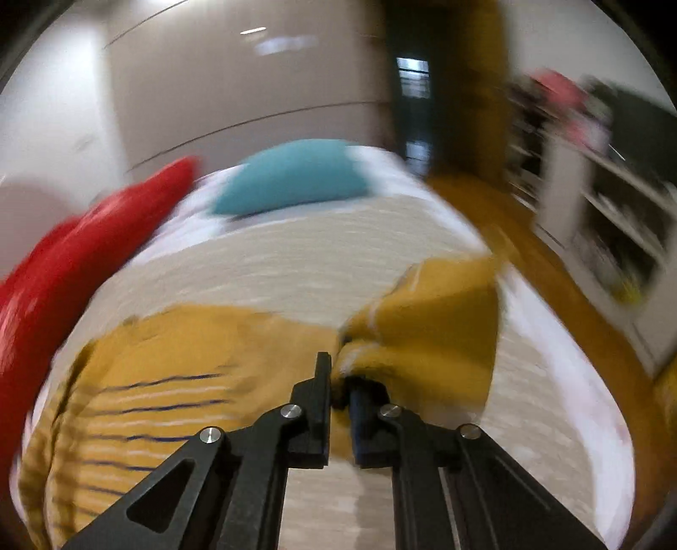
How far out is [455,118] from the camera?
2186 mm

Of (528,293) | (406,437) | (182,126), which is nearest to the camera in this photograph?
(406,437)

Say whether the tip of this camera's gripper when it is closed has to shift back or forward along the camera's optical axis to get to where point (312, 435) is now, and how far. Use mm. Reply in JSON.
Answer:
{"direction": "back", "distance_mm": 58}

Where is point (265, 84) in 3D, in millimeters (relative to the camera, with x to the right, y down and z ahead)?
(-495, -1489, 1391)

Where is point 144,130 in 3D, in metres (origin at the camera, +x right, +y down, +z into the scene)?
(-1.544, -1.305, 1.381)

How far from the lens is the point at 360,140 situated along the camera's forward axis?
70.27 inches

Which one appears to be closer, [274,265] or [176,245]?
[274,265]

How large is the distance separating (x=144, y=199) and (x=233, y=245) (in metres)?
0.542

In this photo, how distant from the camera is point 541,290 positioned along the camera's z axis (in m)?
1.023

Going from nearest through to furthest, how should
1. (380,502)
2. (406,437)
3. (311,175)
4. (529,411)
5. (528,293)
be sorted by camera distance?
(406,437)
(380,502)
(529,411)
(528,293)
(311,175)

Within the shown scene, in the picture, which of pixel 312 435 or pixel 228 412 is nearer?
pixel 312 435

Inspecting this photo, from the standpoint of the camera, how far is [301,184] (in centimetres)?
57.3

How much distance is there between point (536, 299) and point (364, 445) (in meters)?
0.354

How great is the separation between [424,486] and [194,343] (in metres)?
0.347

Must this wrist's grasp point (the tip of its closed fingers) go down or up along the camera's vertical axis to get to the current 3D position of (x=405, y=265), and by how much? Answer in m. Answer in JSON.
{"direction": "up", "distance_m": 0.075}

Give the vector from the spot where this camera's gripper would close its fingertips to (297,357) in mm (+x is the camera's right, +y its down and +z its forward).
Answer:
(-43, 37, 152)

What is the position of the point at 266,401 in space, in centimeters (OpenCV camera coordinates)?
(-6.8, 11.0, 23.8)

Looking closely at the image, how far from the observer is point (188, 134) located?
151.8cm

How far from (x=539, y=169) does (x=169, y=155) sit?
2889mm

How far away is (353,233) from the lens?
0.482 metres

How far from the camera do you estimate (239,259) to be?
453 mm

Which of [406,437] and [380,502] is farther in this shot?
[380,502]

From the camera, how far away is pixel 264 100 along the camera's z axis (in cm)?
147.3

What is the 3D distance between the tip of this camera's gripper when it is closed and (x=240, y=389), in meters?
0.176

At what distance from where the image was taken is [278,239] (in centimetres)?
49.5

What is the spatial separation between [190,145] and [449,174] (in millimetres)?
2347

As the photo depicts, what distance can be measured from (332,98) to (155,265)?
5.791 ft
